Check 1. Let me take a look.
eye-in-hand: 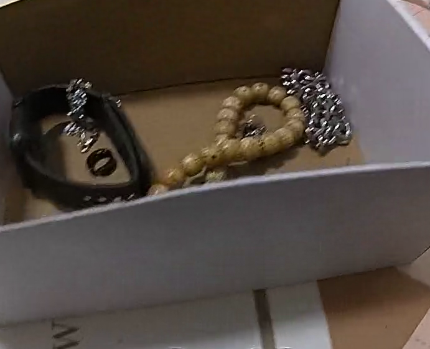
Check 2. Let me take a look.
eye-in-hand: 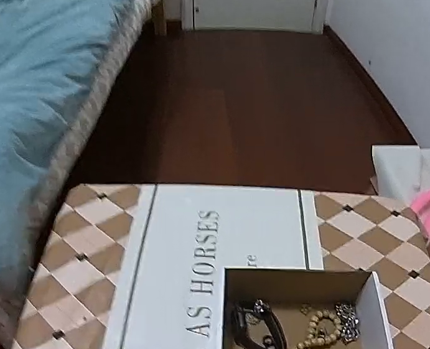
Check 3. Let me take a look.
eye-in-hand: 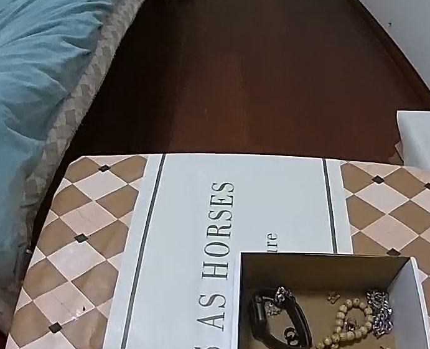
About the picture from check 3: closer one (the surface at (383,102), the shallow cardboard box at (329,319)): the shallow cardboard box at (329,319)
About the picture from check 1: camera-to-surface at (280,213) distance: 8.7 centimetres
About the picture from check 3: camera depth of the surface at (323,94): 142.0 centimetres
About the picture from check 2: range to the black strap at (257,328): 41.4 centimetres
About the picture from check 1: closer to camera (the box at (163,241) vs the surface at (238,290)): the box at (163,241)
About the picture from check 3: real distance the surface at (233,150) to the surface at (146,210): 75.7 centimetres
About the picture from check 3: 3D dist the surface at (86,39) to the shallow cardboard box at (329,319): 67.0 centimetres
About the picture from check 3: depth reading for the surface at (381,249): 42.2 centimetres
